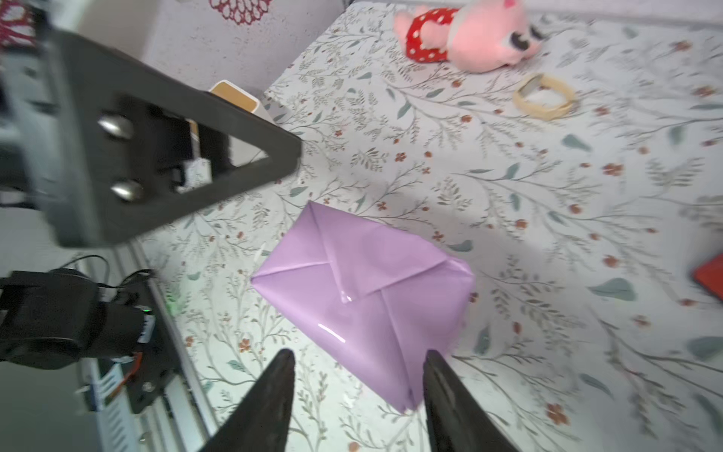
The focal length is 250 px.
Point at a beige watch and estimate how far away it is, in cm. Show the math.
Position in the image: (538, 110)
Opposite edges: (537, 117), (554, 78)
Size in pixels = sqrt((554 - 537)^2 + (117 - 78)^2) = 43 px
Physical size: about 5.7 cm
Depth = focal length * physical size / size in pixels = 250 * 5.7 / 43 = 33.1 cm
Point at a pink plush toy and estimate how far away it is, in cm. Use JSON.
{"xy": [483, 36], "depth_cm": 33.0}
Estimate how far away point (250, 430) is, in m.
0.06
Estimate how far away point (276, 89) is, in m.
0.56
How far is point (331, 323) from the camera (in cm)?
15.1
